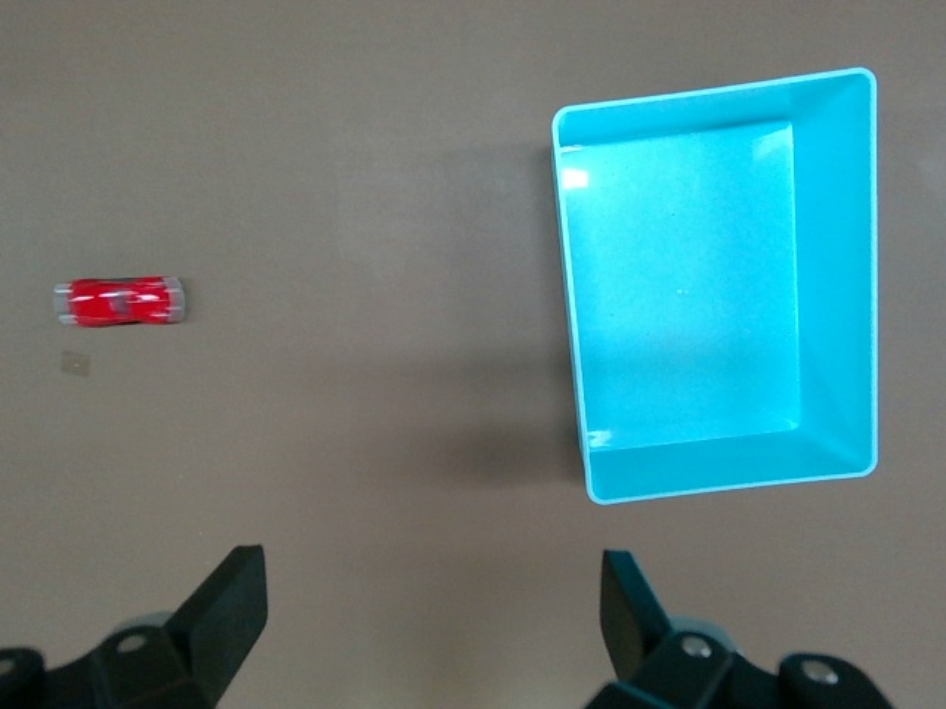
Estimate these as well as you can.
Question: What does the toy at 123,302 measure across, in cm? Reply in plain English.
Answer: The estimated width of the toy at 123,302 is 4.1 cm.

